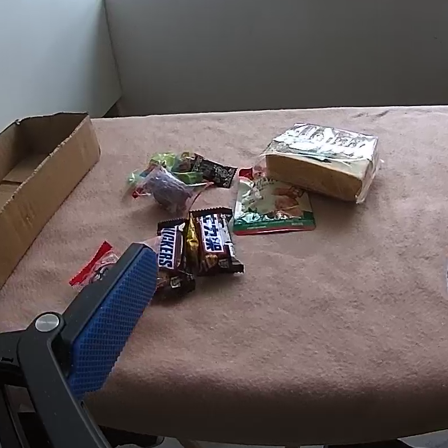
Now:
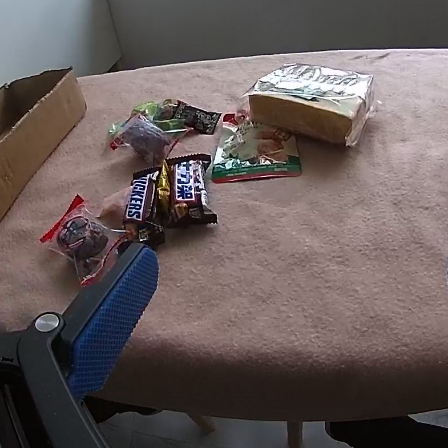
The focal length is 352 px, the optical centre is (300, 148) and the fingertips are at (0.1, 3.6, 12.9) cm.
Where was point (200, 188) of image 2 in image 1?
[227, 240]
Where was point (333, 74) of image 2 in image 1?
[342, 136]
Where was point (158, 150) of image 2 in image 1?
[181, 202]
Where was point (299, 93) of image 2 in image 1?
[313, 154]
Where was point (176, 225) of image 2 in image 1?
[206, 273]
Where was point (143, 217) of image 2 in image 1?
[175, 266]
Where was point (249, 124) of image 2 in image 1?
[265, 180]
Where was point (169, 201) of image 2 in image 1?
[199, 252]
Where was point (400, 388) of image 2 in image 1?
[411, 411]
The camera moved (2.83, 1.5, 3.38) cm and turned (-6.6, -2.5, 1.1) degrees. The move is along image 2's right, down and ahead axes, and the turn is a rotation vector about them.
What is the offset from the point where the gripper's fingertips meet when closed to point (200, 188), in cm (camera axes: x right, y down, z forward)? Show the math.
Match in image 1: (227, 240)
Lens distortion: small
Without the rotation = (227, 240) rotated by (6.6, 2.5, -1.1) degrees = (246, 198)
Parallax in x = 246 - 200 = 46 px
Pixels from centre = 246 - 300 = -54 px
Depth = (focal length × move right - pixels from centre × move ahead) / parallax = (352 × 2.83 - (-54) × 3.38) / 46 = (996.16 - (-182.52)) / 46 = 1178.68 / 46 = 25.6 cm
Right of the camera ≈ -7.5 cm
Down from the camera ≈ 3.0 cm
From the fingertips = (right, down, depth) - fingertips = (-7.5, 3.0, 25.6) - (0.1, 3.6, 12.9) = (-7.6, -0.6, 12.7) cm
If I closed now, would that point be between the fingertips? no
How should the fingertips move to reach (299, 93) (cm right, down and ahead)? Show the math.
Match in image 1: (313, 154)
Lens distortion: small
Without the rotation = (313, 154) rotated by (6.6, 2.5, -1.1) degrees = (328, 113)
Parallax in x = 328 - 299 = 29 px
Pixels from centre = 328 - 300 = 28 px
Depth = (focal length × move right - pixels from centre × move ahead) / parallax = (352 × 2.83 - 28 × 3.38) / 29 = (996.16 - 94.64) / 29 = 901.52 / 29 = 31.1 cm
Right of the camera ≈ 0.0 cm
Down from the camera ≈ -5.0 cm
From the fingertips = (right, down, depth) - fingertips = (0.0, -5.0, 31.1) - (0.1, 3.6, 12.9) = (-0.1, -8.6, 18.2) cm
If I closed now, would that point be between the fingertips? no
